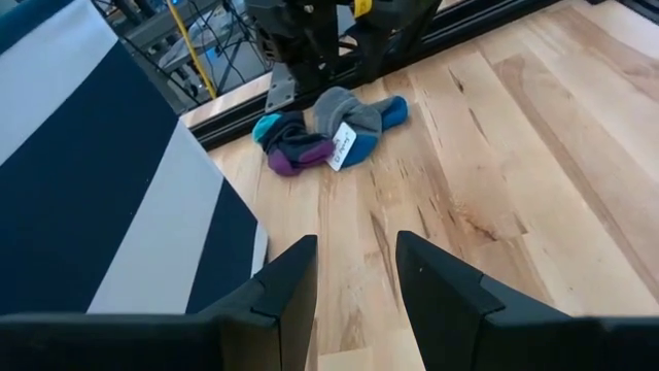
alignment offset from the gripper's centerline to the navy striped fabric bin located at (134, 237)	0.125 m left, then 0.037 m down
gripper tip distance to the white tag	0.281 m
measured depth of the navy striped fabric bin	0.192 m
